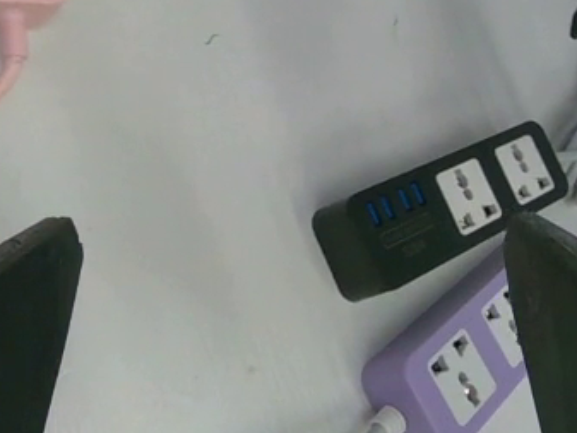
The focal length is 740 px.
Horizontal centring check: should the small purple power strip at (x=447, y=370) move left or right, with the camera held still?
left
Compared with 0.85 in, is the black power strip at (x=423, y=216) narrower? True or false?
false
Hey, how would you shift the small purple power strip at (x=447, y=370) so it ends up where the black power strip at (x=423, y=216) is? Use the camera's left/right, up/down and forward/back. Report lengths in inches. Round it.
left 0 in, up 3 in, forward 1 in
